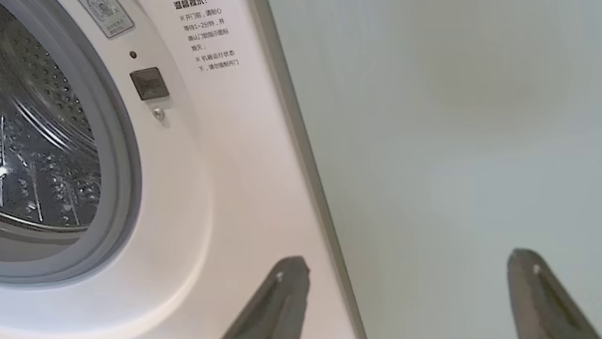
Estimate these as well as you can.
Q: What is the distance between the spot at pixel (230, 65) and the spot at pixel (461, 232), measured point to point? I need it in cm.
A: 21.8 cm
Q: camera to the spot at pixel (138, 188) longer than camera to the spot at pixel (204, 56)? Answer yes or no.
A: yes
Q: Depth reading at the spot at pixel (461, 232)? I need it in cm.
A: 38.7 cm
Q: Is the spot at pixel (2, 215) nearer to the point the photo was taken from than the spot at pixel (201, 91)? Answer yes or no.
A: no
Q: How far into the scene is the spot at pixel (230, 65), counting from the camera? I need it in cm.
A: 35.7 cm
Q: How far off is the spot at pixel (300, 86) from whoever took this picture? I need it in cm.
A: 35.5 cm
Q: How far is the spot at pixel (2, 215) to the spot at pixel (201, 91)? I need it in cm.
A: 33.4 cm
